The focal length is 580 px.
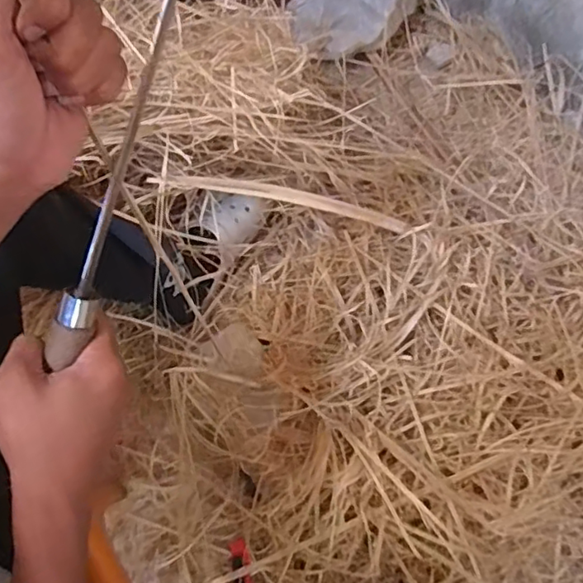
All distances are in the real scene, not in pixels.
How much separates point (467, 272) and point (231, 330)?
0.309m

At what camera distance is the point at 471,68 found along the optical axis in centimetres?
100.6

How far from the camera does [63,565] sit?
33.3 centimetres

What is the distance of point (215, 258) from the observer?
2.530 ft

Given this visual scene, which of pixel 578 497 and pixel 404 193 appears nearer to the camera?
pixel 578 497

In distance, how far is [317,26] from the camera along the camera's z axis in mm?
980

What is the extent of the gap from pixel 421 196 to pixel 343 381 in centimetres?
31.8

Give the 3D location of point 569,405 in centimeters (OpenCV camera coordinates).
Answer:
(29.2, 11.9, 66.3)

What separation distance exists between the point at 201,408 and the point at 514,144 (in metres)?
0.614

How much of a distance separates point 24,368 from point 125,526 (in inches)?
18.57

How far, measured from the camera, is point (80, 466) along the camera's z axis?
342 millimetres

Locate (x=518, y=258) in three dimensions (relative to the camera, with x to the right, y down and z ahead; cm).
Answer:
(28.8, -4.5, 78.3)

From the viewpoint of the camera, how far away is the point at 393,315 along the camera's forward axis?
74.5cm

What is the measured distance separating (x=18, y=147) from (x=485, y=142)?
0.803 meters

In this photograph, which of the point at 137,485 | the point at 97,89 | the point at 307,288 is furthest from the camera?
the point at 307,288

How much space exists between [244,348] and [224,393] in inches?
2.56

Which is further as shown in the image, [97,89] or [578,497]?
[578,497]

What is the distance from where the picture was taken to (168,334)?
2.520ft

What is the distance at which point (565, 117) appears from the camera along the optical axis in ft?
2.965

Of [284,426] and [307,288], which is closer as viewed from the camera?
[284,426]

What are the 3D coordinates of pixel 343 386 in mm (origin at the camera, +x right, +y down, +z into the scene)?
(59, 110, 706)

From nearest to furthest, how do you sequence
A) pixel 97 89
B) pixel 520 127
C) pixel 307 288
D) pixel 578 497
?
pixel 97 89, pixel 578 497, pixel 307 288, pixel 520 127

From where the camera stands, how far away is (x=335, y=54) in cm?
99.6
